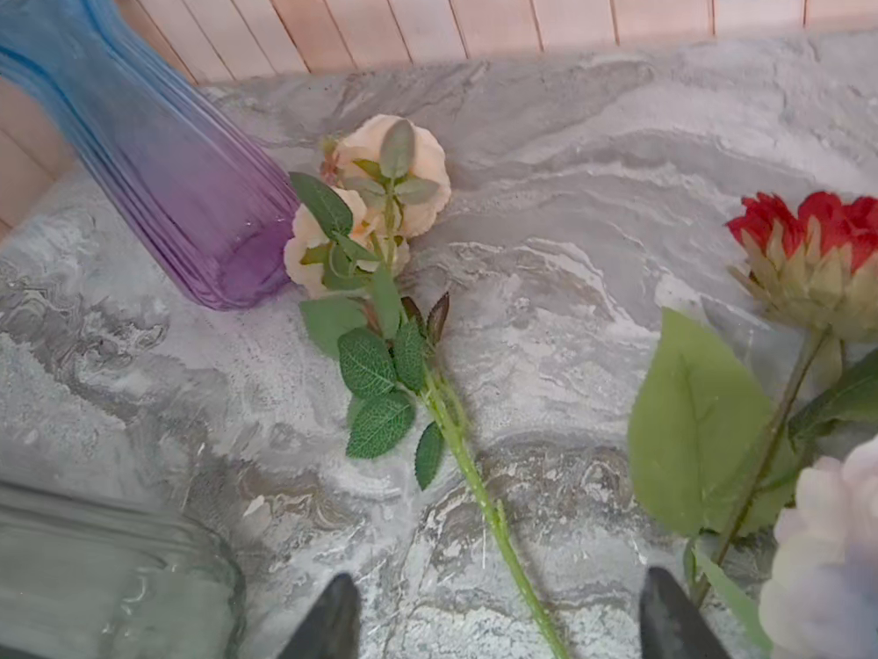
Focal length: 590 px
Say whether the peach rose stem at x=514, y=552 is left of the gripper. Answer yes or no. no
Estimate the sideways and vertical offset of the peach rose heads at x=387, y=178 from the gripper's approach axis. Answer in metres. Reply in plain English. The gripper should go 0.066 m to the left and 0.038 m down.
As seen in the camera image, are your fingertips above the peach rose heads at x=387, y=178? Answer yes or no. No.
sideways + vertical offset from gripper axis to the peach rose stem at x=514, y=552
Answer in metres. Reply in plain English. The sideways and vertical offset from the gripper's axis to the peach rose stem at x=514, y=552 is 0.012 m to the right and 0.140 m down.
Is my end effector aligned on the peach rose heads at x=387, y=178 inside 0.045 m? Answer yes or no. no
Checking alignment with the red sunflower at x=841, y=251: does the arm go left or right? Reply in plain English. Looks like right.
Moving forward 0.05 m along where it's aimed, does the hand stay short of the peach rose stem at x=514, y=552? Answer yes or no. yes
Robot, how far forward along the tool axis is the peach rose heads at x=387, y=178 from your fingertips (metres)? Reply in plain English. 0.309 m in the pointing direction.
